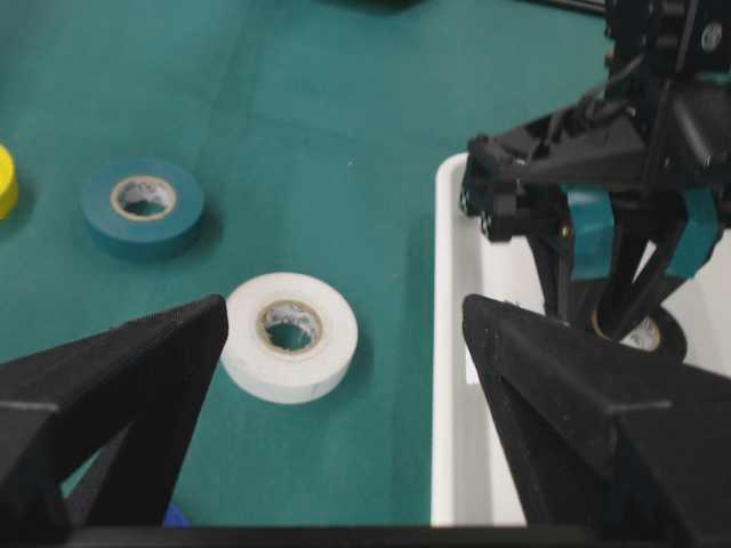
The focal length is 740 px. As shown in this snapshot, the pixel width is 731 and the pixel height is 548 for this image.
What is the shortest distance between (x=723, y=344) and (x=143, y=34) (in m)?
0.468

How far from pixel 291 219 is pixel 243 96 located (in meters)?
0.125

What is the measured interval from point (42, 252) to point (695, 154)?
1.112 ft

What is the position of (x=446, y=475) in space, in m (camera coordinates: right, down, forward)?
(0.039, 0.088, 0.339)

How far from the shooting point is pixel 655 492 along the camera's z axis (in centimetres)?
7.8

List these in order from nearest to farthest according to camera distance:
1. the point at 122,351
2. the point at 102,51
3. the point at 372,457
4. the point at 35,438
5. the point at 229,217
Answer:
1. the point at 35,438
2. the point at 122,351
3. the point at 372,457
4. the point at 229,217
5. the point at 102,51

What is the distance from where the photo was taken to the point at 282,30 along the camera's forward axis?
1.980ft

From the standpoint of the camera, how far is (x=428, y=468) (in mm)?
382

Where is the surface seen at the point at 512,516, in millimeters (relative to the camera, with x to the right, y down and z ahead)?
(76, 117, 373)

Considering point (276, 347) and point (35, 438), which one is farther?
point (276, 347)

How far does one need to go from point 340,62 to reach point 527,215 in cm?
32.5

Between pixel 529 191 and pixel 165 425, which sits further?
pixel 529 191

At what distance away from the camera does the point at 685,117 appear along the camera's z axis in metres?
0.267

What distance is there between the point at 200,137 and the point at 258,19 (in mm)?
157

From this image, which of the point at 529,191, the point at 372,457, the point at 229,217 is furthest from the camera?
the point at 229,217

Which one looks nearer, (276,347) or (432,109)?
(276,347)

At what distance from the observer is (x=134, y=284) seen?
41.8 centimetres

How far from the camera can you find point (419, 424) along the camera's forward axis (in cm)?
39.8

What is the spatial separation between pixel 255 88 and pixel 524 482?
0.474 meters

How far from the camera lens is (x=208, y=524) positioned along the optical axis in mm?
342

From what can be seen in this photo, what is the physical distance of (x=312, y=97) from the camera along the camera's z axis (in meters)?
0.556

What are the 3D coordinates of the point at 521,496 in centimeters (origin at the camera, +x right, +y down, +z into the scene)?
(2.7, 3.6, 12.5)

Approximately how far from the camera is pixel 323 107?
21.69 inches
